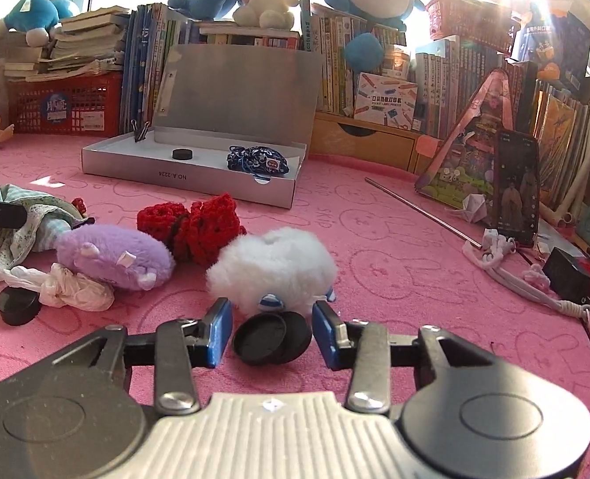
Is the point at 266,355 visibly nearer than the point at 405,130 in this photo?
Yes

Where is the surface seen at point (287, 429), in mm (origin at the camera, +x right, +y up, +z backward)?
(-1, -33, -50)

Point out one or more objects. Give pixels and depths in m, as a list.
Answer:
- black round lid [271,338]: 0.174 m
- white fluffy toy [273,266]: 0.195 m
- purple plush [114,257]: 0.163 m
- crumpled white bag [66,286]: 0.163 m

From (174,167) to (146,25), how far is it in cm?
40.5

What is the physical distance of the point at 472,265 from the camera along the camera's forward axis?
0.325m

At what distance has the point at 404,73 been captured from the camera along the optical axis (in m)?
0.557

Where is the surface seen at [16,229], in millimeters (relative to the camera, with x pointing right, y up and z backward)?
(-205, 5, -178)

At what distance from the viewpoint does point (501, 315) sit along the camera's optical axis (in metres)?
0.246

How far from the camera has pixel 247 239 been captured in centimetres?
22.2

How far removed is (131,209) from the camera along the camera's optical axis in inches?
12.19

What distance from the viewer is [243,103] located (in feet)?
1.865

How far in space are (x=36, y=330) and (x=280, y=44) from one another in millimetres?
615

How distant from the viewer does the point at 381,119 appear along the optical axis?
1.925ft

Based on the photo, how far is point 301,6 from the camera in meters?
0.535

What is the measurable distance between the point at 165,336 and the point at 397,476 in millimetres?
69

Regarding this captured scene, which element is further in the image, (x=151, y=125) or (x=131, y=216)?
(x=151, y=125)

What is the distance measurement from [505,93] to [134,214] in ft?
1.716

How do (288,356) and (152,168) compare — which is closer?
(288,356)
